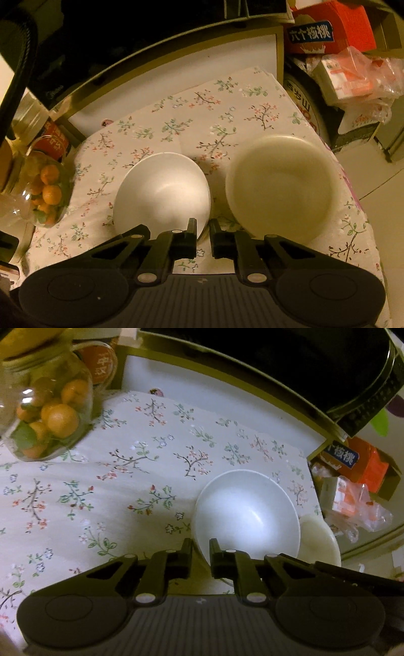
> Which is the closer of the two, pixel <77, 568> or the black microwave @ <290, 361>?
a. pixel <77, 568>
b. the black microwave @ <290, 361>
a
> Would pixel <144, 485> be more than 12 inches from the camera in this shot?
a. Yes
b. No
b
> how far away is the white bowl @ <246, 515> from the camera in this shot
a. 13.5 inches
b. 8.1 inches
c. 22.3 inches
b
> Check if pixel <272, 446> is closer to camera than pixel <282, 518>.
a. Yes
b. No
b
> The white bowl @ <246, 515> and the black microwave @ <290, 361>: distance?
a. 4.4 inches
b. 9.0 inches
b
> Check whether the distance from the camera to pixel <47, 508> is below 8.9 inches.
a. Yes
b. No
a
